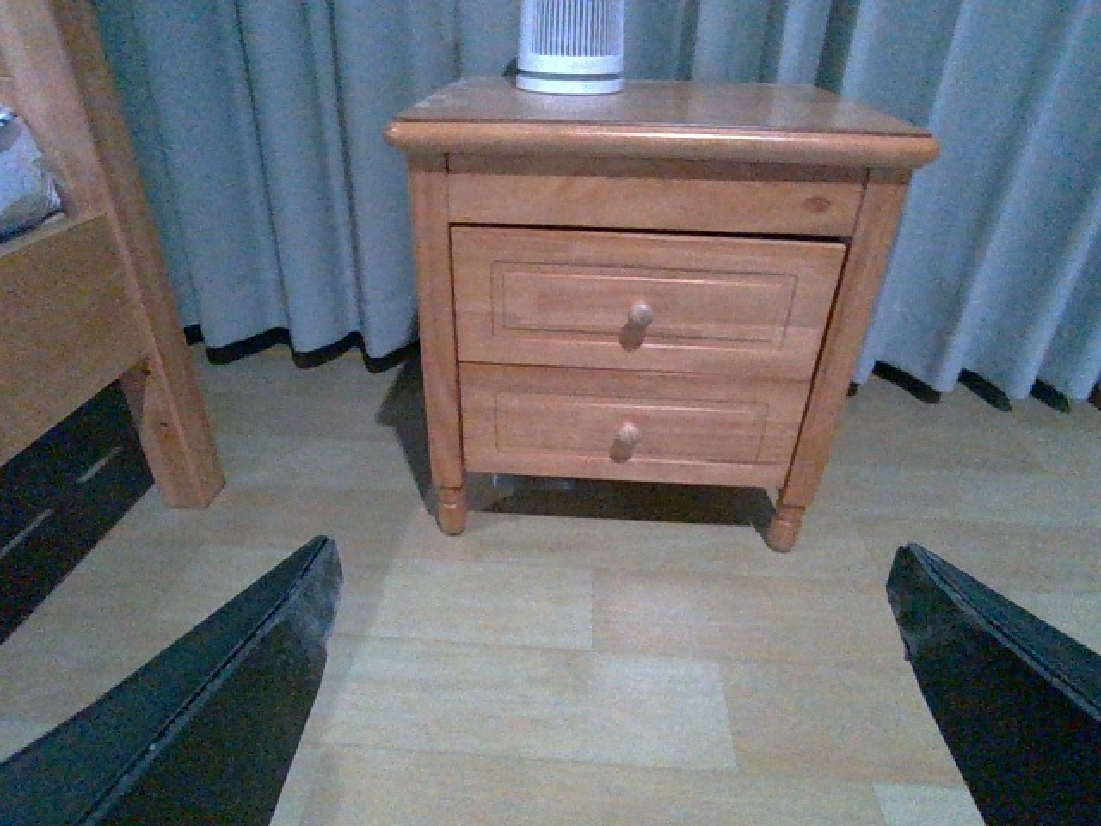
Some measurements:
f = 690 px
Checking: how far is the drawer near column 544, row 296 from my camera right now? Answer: 66.5 centimeters
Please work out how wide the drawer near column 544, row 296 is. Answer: 13.4 centimeters
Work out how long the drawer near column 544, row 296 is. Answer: 35.9 centimeters
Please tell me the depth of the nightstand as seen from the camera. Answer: 64.1 centimeters
